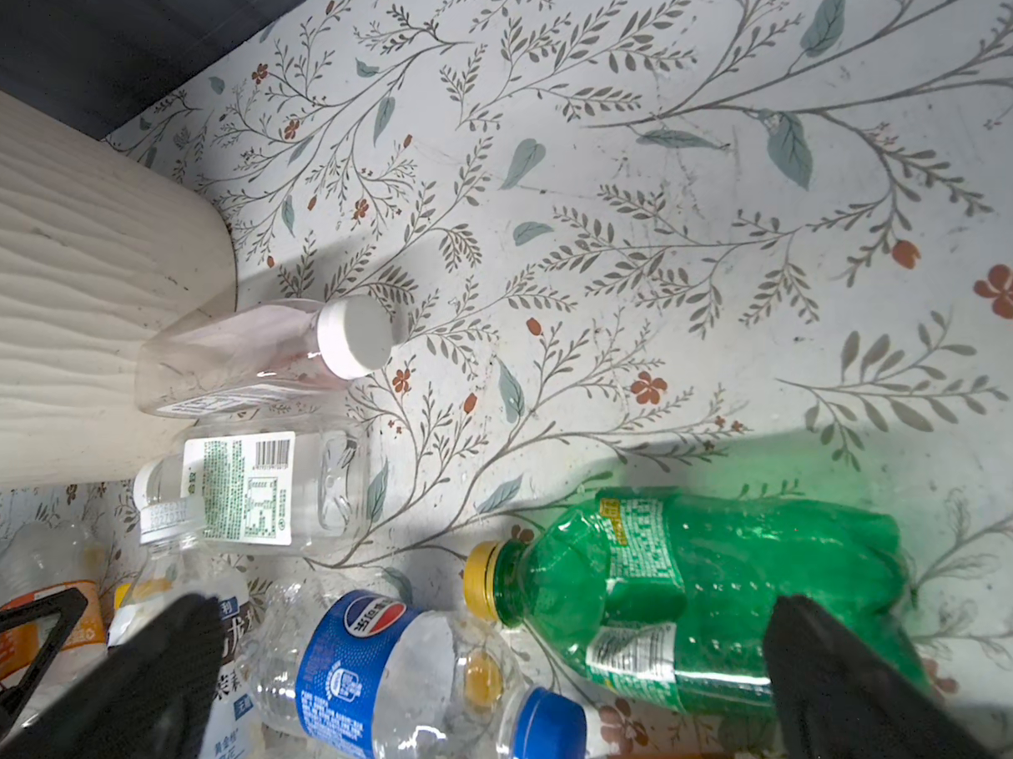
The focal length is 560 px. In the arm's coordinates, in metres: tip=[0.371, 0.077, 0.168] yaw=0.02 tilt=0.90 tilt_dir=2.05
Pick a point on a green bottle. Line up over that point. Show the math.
Green bottle: at (720, 580)
Going straight down, the gripper lands at: (670, 568)
Error right in the picture: about 0.016 m
Error up in the picture: about -0.002 m
Picture right, in the arm's axes = (cos(yaw), sin(yaw)) = (cos(0.02), sin(0.02)) = (1.000, 0.020)
Picture up, in the arm's axes = (-sin(yaw), cos(yaw)) = (-0.020, 1.000)
Move = error right * picture right + error up * picture up = 0.016 * (1.000, 0.020) + (-0.002) * (-0.020, 1.000) = (0.016, -0.002) m
Target = tip + move = (0.371, 0.077) + (0.016, -0.002) = (0.387, 0.075) m
Length of the move = sqrt(0.016^2 + (-0.002)^2) = 0.016 m
Lined up before moving (within 0.02 m)? 0.016 < 0.02, so yes
